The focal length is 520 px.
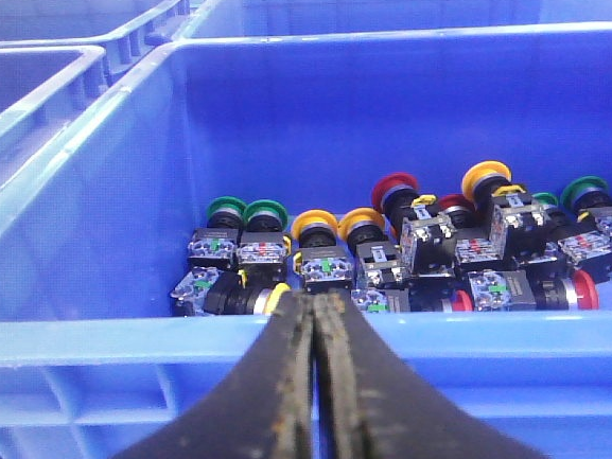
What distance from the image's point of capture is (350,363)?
0.082 m

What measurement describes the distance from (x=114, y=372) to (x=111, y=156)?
16.4cm

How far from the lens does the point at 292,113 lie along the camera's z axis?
16.27 inches

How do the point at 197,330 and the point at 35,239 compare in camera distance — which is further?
the point at 35,239

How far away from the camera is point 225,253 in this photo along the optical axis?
1.247 ft

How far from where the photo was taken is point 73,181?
23.2 centimetres

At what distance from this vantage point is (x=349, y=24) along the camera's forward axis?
687 millimetres

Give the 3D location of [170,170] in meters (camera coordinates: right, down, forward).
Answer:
(-0.095, -0.042, 0.366)

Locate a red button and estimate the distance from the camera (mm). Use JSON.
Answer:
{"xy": [394, 193], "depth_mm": 389}

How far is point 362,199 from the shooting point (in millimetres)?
456

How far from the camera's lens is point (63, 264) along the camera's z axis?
22.0cm

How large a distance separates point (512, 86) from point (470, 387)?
321mm

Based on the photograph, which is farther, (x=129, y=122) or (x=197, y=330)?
(x=129, y=122)

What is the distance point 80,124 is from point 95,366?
163mm

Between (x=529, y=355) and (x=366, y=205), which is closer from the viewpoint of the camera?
(x=529, y=355)

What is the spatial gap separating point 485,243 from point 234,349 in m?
0.300

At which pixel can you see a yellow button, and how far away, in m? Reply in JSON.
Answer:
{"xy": [487, 180], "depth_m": 0.399}

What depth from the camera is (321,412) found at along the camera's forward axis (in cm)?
11.2

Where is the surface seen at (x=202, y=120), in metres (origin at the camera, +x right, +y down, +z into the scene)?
(-0.082, -0.087, 0.413)
